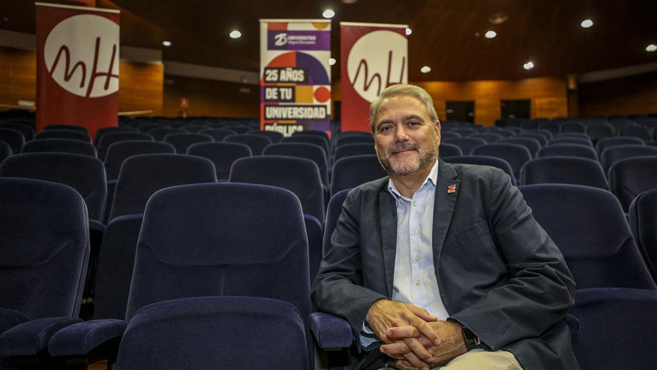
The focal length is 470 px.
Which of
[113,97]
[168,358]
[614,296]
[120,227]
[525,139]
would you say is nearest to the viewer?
[168,358]

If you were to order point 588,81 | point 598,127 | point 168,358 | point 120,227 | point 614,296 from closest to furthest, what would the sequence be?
point 168,358
point 614,296
point 120,227
point 598,127
point 588,81

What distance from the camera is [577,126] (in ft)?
34.1

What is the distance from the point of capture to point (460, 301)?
1449 millimetres

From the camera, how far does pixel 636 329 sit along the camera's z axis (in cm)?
146

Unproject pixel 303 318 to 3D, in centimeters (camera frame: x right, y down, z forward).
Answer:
(-8, 45, 158)

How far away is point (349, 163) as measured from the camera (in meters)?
3.25

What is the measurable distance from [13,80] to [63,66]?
27.3 feet

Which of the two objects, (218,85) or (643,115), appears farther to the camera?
(218,85)

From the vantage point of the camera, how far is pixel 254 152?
5266mm

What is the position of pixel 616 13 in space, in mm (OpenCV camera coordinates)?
(7104, -4223, 11656)

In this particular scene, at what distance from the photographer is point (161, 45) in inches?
639

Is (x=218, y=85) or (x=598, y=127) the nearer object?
(x=598, y=127)

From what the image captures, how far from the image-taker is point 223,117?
1842cm

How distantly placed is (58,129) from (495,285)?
6163mm

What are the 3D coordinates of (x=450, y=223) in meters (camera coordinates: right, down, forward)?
(0.40, 0.12, 1.54)

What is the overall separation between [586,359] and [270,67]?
6.64 metres

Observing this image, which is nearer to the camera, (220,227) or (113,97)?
(220,227)

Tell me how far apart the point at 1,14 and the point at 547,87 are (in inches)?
715

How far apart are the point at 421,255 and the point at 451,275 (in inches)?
5.2

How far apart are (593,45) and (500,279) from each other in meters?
15.2

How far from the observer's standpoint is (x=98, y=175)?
2.89m

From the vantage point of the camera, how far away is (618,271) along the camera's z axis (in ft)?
5.68
